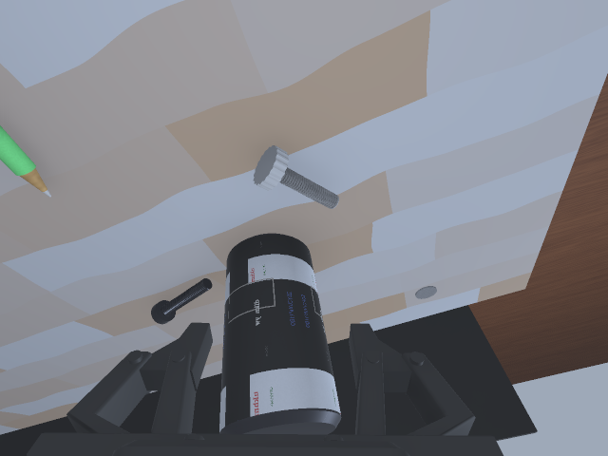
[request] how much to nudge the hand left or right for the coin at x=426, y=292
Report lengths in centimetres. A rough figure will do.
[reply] right 14 cm
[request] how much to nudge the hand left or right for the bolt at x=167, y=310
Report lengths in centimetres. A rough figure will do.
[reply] left 11 cm
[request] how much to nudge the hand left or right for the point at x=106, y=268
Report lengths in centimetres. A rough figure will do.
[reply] left 14 cm
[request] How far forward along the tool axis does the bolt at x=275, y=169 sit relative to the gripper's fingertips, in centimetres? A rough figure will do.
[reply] approx. 7 cm
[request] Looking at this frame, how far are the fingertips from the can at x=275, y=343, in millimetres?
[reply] approx. 46 mm
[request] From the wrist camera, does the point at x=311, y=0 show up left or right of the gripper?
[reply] right
